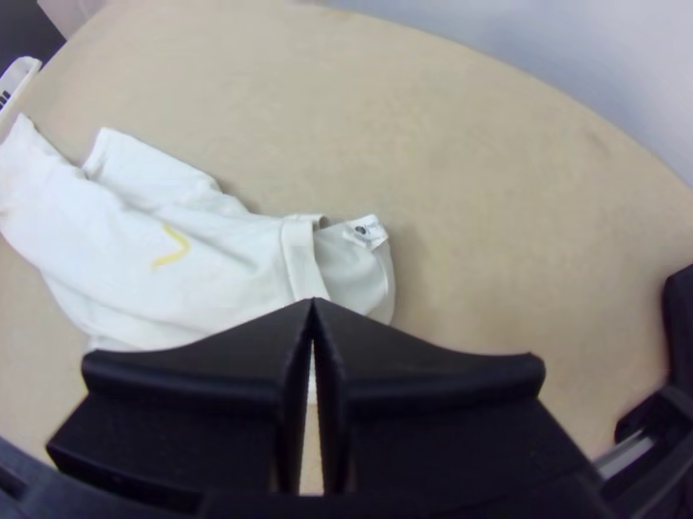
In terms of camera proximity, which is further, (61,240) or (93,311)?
(61,240)

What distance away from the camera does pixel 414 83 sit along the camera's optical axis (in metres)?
0.26

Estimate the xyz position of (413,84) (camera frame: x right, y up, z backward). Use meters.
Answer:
(0.062, 0.151, -0.255)

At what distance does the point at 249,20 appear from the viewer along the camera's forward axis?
30.4cm

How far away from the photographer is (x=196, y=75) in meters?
0.28

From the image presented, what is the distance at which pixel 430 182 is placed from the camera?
0.749 feet

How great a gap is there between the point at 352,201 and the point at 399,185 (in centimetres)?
3.6

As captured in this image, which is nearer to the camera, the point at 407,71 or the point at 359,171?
the point at 359,171

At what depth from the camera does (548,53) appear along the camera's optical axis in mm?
259

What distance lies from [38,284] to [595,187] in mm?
530

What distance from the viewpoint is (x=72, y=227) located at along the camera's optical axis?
209 mm

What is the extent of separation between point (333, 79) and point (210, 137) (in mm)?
122

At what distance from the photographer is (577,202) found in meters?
0.21

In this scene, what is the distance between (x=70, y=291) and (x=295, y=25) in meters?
0.35

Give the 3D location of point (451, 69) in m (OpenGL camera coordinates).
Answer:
(0.102, 0.171, -0.258)

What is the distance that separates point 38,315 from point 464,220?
394 millimetres

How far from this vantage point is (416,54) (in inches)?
10.48

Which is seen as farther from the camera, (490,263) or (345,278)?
(490,263)

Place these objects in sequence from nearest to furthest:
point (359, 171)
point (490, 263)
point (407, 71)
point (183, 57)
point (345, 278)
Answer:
1. point (345, 278)
2. point (490, 263)
3. point (359, 171)
4. point (407, 71)
5. point (183, 57)

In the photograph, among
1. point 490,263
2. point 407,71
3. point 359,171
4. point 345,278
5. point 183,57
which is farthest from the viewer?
point 183,57

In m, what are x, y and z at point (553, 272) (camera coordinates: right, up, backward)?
(0.148, -0.013, -0.203)

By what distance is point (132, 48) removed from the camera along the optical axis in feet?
1.05

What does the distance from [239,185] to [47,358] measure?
25.6cm
